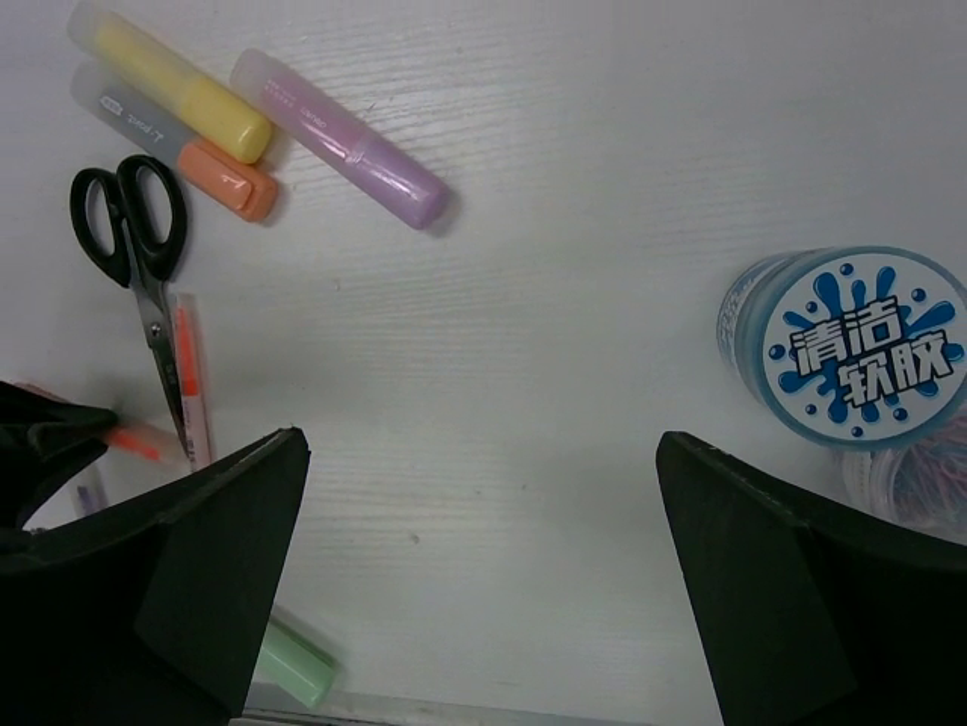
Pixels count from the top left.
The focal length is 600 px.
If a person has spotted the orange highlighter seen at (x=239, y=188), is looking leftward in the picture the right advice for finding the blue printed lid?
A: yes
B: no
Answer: B: no
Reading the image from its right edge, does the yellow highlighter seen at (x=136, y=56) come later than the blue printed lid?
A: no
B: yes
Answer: B: yes
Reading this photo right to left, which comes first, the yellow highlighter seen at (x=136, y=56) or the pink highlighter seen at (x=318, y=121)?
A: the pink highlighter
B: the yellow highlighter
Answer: A: the pink highlighter
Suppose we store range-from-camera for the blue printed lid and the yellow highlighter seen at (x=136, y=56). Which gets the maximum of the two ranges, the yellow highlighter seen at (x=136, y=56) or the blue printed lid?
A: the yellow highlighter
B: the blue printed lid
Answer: A: the yellow highlighter
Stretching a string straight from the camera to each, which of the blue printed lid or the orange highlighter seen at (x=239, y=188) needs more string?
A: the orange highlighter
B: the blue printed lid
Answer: A: the orange highlighter
